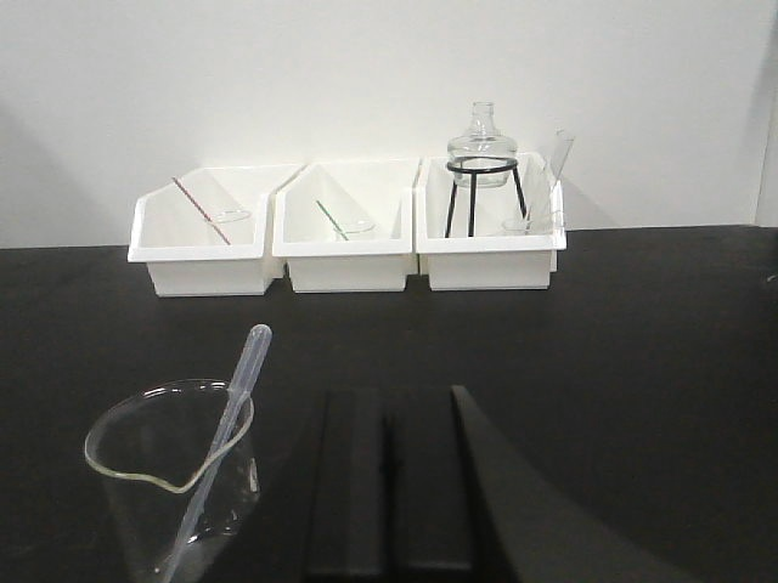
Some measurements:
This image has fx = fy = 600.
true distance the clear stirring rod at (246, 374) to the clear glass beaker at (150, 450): 62 mm.
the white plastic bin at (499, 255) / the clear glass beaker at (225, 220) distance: 371 mm.
